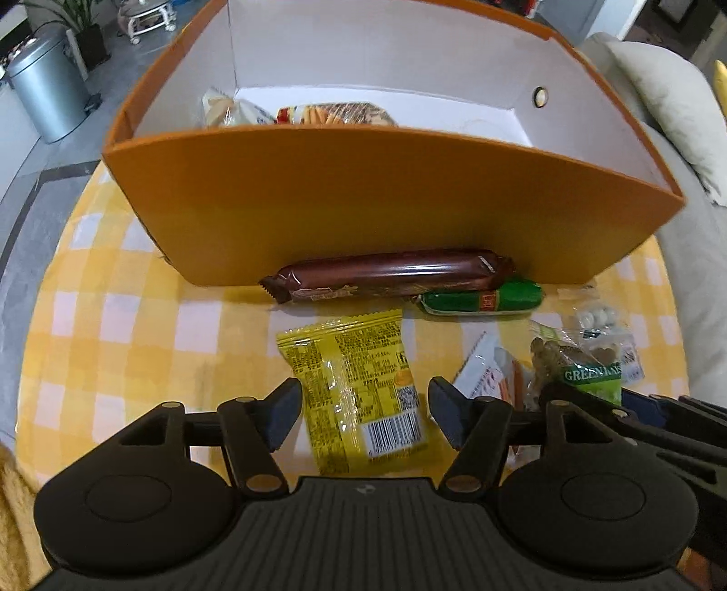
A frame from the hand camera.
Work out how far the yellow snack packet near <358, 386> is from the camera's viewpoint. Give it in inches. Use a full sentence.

Relative to the camera, the yellow snack packet near <358, 386> sits at a depth of 7 inches.

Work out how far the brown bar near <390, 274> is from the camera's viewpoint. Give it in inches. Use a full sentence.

Relative to the camera, the brown bar near <390, 274> sits at a depth of 6 inches.

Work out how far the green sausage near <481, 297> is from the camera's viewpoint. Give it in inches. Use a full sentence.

Relative to the camera, the green sausage near <481, 297> sits at a depth of 7 inches.

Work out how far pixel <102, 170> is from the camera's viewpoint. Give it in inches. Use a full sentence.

Relative to the camera, pixel <102, 170> sits at a depth of 8 inches.

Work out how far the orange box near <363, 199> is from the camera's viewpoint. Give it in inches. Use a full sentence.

Relative to the camera, the orange box near <363, 199> sits at a depth of 5 inches.

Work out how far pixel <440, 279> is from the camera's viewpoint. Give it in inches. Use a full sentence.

Relative to the camera, pixel <440, 279> sits at a depth of 7 inches.

